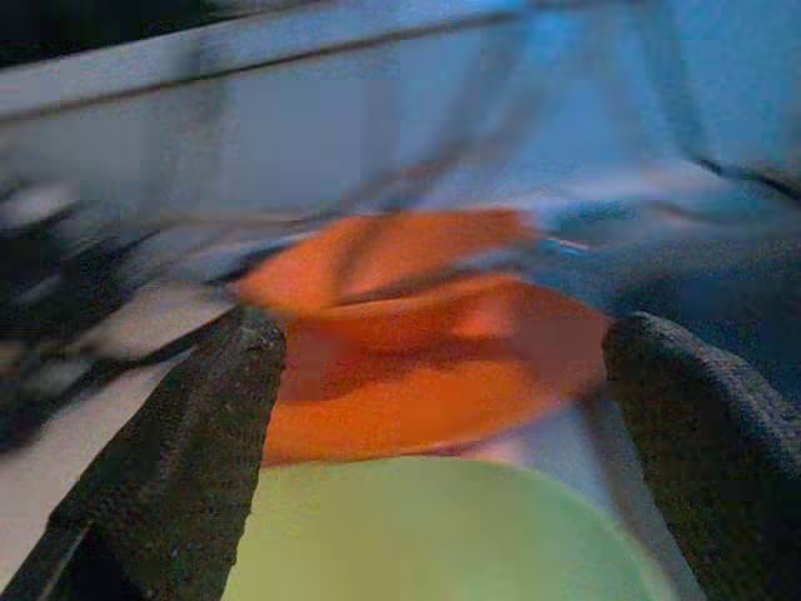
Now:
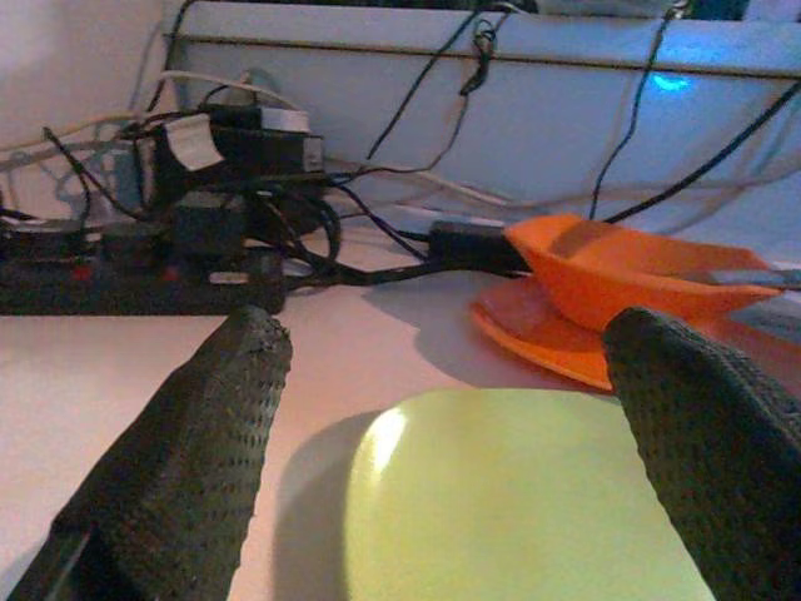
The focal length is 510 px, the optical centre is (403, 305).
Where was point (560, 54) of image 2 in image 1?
[288, 52]
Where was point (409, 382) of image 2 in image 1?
hidden
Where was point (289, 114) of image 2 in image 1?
[34, 200]
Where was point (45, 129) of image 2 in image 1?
out of view
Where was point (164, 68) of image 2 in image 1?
out of view
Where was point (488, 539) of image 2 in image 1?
out of view
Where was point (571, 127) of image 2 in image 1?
[329, 122]
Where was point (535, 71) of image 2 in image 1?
[272, 77]
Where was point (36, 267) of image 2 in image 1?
out of view
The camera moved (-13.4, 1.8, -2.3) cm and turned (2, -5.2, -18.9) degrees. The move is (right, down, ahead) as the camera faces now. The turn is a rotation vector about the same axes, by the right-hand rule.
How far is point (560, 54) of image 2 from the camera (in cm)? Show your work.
Match in image 1: (288, 52)
Lens distortion: small
Without the rotation = (288, 52) rotated by (-2, 5.2, 18.9) degrees = (419, 60)
Parallax in x = 419 − 560 = -141 px
Pixels from centre = 419 − 403 = 16 px
Depth = (focal length × move right − pixels from centre × move ahead) ÷ parallax = (510 × (-13.4) − 16 × (-2.3)) ÷ (-141) = (-6834 − (-36.8)) ÷ (-141) = -6797.2 ÷ (-141) = 48.2 cm
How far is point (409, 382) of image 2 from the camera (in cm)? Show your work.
Match in image 1: hidden, so can't triangulate
Depth ≈ 29.5 cm
